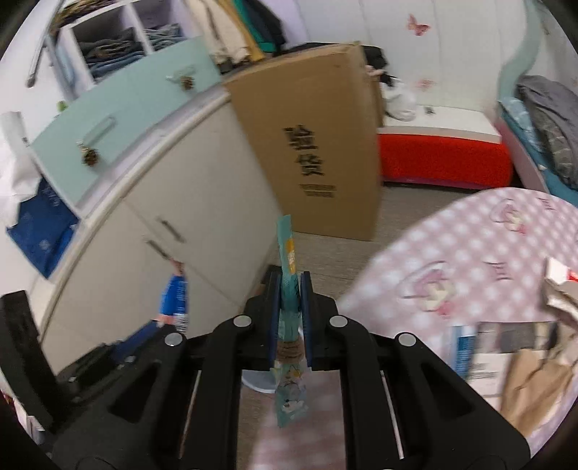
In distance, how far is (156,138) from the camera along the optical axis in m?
0.606

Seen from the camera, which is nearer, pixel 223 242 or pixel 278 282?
pixel 278 282

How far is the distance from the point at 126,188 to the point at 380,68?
1.159m

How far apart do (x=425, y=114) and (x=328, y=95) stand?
732mm

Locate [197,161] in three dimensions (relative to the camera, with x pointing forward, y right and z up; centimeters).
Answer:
(65.4, -29.9, 19.5)

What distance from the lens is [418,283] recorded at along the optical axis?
167 mm

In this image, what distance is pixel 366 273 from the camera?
7.58 inches

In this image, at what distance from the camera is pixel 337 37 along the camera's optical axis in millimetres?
891

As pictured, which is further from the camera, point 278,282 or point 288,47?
point 288,47

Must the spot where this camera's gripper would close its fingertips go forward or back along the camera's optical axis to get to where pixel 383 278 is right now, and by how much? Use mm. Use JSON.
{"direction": "forward", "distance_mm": 54}

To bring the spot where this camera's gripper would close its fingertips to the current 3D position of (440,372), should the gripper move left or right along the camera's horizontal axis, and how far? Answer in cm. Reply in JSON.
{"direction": "right", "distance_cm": 4.7}

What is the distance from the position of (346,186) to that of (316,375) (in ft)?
2.511

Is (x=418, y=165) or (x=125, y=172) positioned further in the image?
(x=418, y=165)

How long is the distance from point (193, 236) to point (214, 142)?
12.83 inches

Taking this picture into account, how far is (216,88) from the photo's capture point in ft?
2.531

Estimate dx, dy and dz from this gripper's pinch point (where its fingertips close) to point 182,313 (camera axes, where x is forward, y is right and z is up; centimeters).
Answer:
(2.2, -8.7, -3.6)

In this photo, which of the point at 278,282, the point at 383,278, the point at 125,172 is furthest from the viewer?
the point at 125,172

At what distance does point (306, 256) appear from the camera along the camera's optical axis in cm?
108.9

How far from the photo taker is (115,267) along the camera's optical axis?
437mm

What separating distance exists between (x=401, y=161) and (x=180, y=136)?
3.290ft

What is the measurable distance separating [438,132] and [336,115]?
24.45 inches

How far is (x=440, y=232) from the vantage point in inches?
7.46

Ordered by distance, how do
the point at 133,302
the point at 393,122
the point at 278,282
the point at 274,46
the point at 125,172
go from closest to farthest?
the point at 278,282 → the point at 133,302 → the point at 125,172 → the point at 274,46 → the point at 393,122

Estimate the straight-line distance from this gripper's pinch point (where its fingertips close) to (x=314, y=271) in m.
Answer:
0.919

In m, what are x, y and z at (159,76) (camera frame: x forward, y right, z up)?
(0.529, -0.435, 0.485)

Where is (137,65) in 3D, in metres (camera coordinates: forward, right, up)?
(0.445, -0.482, 0.496)

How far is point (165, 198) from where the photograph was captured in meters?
0.570
